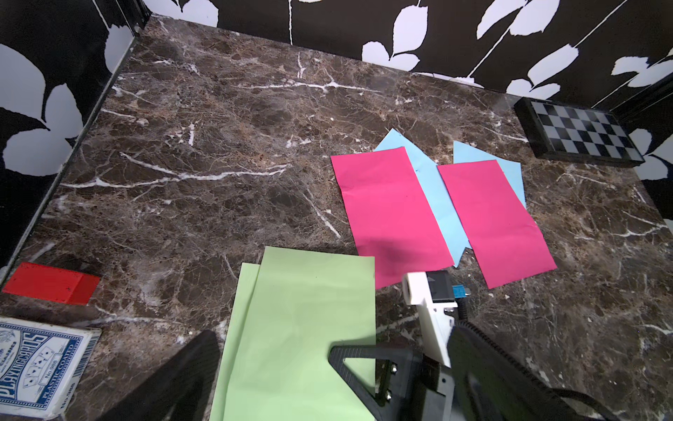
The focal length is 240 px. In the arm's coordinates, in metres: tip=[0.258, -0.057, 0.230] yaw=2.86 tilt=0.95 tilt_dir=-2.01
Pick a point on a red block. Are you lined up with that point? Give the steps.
Red block: at (51, 284)
Going straight down, the gripper lands at: (295, 333)
Error right in the picture: about -0.243 m
Error up in the picture: about 0.042 m
Picture right, in the arm's axes = (cos(yaw), sin(yaw)) = (cos(2.86), sin(2.86)) = (-0.961, 0.278)
Picture up, in the arm's axes = (-sin(yaw), cos(yaw)) = (-0.278, -0.961)
Move = error right * picture right + error up * picture up = -0.243 * (-0.961, 0.278) + 0.042 * (-0.278, -0.961) = (0.222, -0.108) m
New position = tip + move = (0.258, -0.057) + (0.222, -0.108) = (0.480, -0.165) m
Length of the move = sqrt(0.222^2 + (-0.108)^2) = 0.247 m
Lined up (within 0.02 m)? 0.247 >= 0.02, so no
